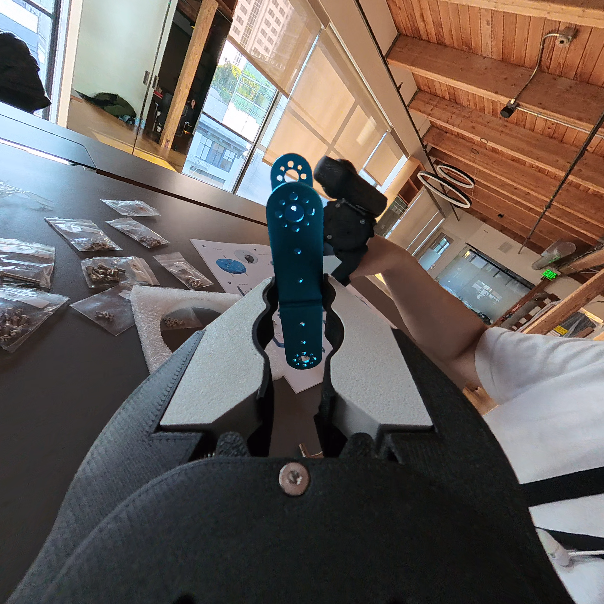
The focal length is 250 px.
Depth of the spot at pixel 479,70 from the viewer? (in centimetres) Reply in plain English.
The spot at pixel 479,70 sits 307.3 cm from the camera.
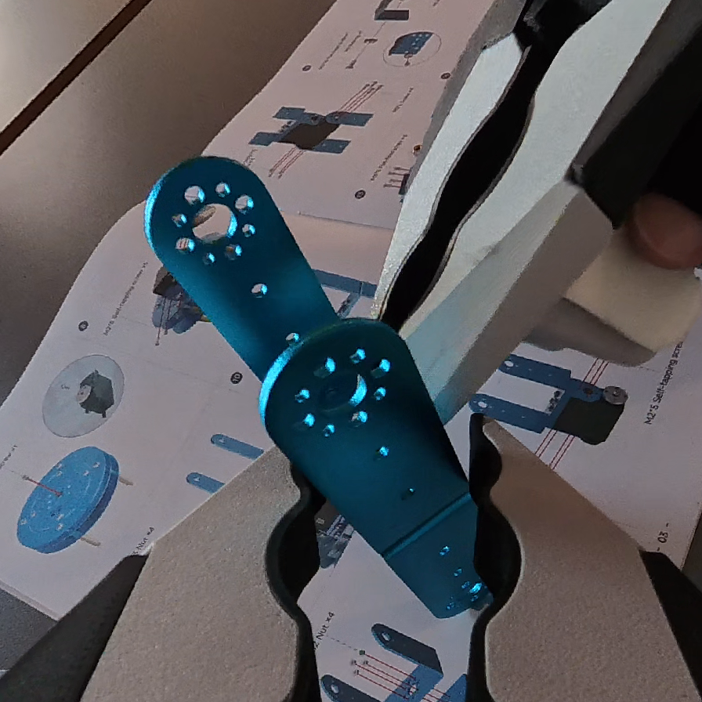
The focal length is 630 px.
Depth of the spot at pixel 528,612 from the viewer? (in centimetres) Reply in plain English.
The spot at pixel 528,612 sits 7.6 cm from the camera.
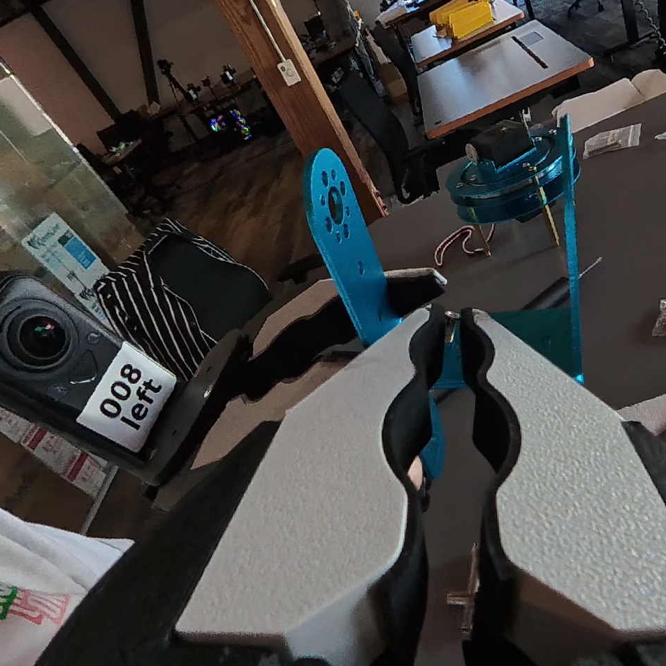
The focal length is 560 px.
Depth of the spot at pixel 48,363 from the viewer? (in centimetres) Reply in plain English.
The spot at pixel 48,363 sits 24.0 cm from the camera.
